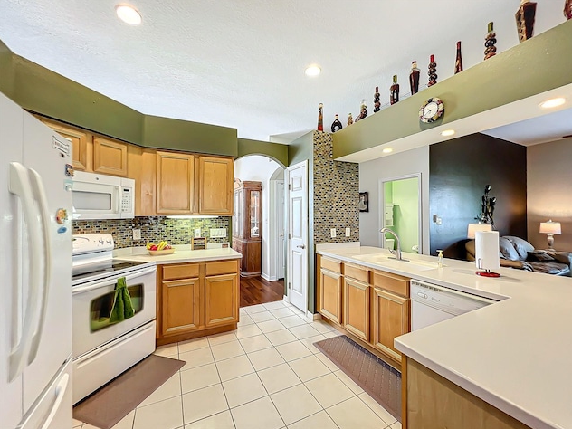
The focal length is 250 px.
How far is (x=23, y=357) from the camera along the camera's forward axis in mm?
813

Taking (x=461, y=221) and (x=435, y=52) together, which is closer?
(x=435, y=52)

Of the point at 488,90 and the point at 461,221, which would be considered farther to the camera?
the point at 461,221

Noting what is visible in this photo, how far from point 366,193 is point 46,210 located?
532 centimetres

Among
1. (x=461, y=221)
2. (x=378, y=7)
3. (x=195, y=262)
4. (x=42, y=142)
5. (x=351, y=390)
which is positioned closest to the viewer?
(x=42, y=142)

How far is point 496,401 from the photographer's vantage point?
0.67 metres

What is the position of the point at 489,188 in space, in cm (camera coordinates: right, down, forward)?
(432, -55, 522)

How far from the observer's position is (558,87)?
4.52 feet

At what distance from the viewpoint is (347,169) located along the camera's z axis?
3.46 metres

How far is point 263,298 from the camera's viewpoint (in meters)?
4.17

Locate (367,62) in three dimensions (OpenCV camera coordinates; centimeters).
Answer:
(74, -138, 224)

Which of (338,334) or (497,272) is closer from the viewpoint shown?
(497,272)

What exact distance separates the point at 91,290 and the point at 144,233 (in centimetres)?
117

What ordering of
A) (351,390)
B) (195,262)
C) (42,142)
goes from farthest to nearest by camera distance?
(195,262), (351,390), (42,142)

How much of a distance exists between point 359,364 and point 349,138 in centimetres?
243

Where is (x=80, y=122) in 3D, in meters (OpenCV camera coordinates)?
(-1.84, -0.82, 2.22)

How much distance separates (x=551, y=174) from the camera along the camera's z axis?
226 inches

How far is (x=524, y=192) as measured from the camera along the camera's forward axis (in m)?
6.11

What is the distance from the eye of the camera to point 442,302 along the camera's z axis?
177 centimetres

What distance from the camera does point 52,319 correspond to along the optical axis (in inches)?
44.1

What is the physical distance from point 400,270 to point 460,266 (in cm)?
61

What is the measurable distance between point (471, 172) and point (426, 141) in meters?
3.38

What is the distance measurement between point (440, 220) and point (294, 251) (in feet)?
8.99
